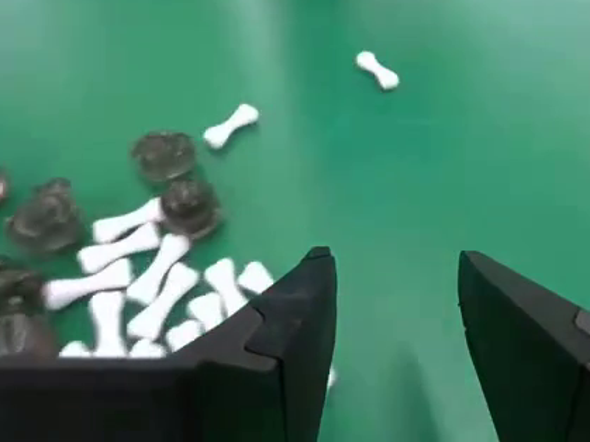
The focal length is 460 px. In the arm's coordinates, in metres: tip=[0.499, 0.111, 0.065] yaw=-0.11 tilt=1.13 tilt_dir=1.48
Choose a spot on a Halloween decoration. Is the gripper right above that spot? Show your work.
Halloween decoration: at (162, 273)
Where the gripper would land: (394, 347)
Error right in the image ≈ -0.074 m
Error up in the image ≈ 0.020 m
Image right, in the arm's axes = (cos(yaw), sin(yaw)) = (cos(-0.11), sin(-0.11)) = (0.994, -0.110)
Image up, in the arm's axes = (-sin(yaw), cos(yaw)) = (0.110, 0.994)
Move = error right · image right + error up · image up = -0.074 · (0.994, -0.110) + 0.020 · (0.110, 0.994) = (-0.071, 0.028) m
New position = tip + move = (0.499, 0.111) + (-0.071, 0.028) = (0.428, 0.139) m
Length of the move = √((-0.071)² + 0.028²) = 0.076 m
Lined up (within 0.02 m)? 0.076 ≥ 0.02, so no
